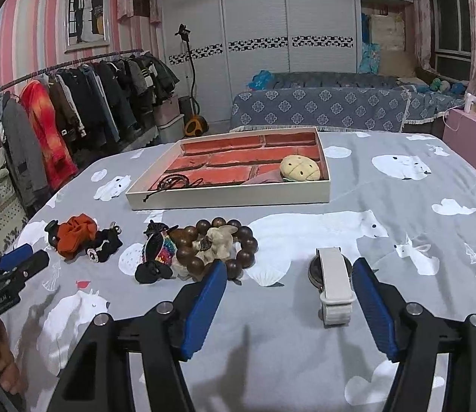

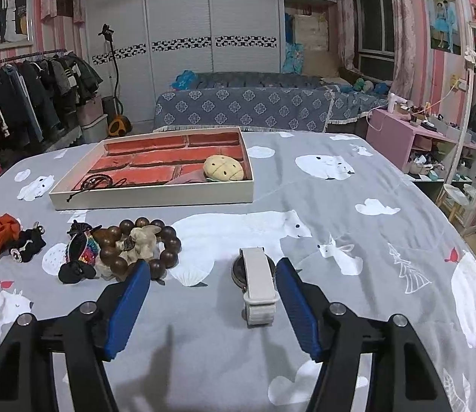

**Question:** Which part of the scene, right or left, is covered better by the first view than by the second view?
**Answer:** Left

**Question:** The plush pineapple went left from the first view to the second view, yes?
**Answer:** Yes

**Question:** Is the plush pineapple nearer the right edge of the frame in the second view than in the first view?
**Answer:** No

